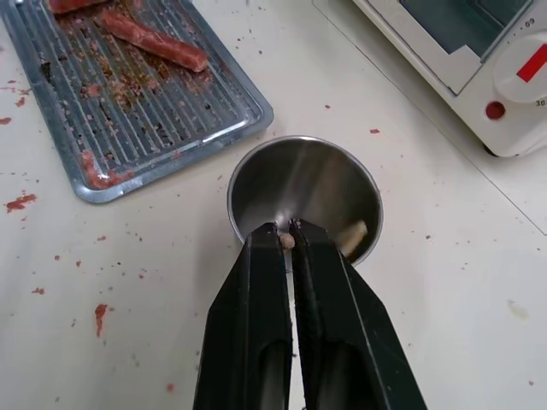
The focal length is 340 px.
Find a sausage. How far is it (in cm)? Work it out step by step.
Pixel: (152, 42)
Edges: (100, 17), (206, 65)
Size in the image = sqrt((206 - 100)**2 + (65 - 17)**2) = 116 px
Real size ~ 9.5 cm
Depth = focal length * real size / size in the image = 340 * 9.5 / 116 = 27.8 cm
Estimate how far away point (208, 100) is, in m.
0.264
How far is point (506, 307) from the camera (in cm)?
21.7
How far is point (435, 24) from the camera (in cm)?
27.0
